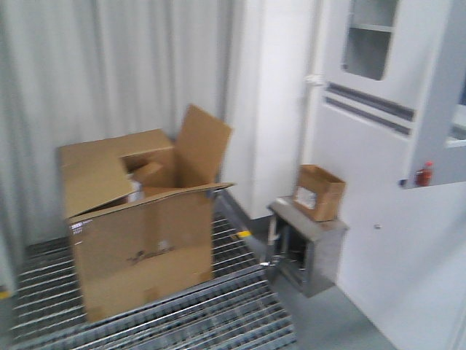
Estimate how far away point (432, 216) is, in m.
1.25
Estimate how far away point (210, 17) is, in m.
1.62
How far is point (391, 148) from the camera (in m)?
1.39
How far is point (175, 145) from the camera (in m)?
1.73
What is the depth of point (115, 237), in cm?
126.3
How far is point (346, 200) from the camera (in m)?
1.62
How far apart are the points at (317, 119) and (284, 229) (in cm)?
58.2
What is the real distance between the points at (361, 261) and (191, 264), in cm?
80.7
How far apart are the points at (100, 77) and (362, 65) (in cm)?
123.4
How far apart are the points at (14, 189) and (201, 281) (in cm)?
96.5
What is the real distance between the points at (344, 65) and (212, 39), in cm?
60.4
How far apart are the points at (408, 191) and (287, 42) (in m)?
0.90
